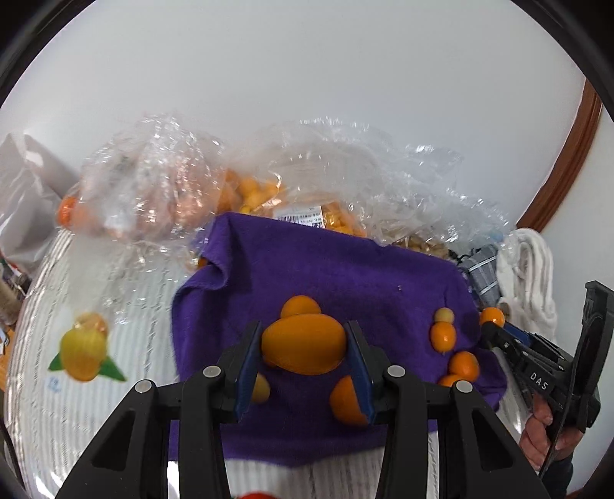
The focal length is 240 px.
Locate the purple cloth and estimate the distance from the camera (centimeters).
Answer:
[326, 261], 26.0 centimeters

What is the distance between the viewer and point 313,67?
0.214m

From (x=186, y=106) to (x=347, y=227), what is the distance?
26.3cm

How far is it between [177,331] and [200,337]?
0.058ft

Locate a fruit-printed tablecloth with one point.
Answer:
(85,346)

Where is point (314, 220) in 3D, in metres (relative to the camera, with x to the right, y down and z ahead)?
(0.012, -0.051, 0.262)

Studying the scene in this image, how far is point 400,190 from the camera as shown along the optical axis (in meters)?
0.294

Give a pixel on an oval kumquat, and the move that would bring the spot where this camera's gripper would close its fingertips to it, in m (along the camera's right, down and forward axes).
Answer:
(303,344), offset (0.000, 0.000, -0.027)

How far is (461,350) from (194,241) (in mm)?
324

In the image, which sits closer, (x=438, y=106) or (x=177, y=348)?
(x=177, y=348)

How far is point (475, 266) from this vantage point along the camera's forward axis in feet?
1.052

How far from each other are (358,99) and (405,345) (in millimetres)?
305

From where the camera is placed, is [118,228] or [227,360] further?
[118,228]

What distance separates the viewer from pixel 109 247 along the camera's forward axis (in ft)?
0.625

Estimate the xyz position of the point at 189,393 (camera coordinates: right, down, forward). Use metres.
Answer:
(-0.037, 0.041, 0.062)

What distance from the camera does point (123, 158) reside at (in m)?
0.167

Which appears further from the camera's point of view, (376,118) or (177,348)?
(376,118)

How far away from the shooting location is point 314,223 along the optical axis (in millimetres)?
260

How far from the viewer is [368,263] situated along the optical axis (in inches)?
10.77

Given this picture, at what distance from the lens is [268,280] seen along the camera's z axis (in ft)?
0.748
